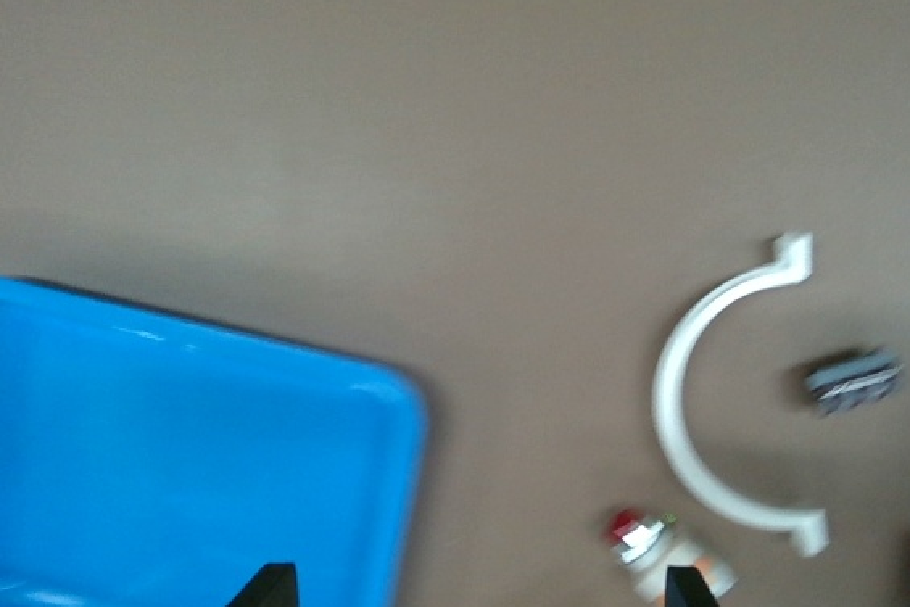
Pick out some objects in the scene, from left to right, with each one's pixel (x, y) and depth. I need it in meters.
1. small clear bottle: [645, 545]; 0.389 m
2. white curved plastic handle: [807, 528]; 0.385 m

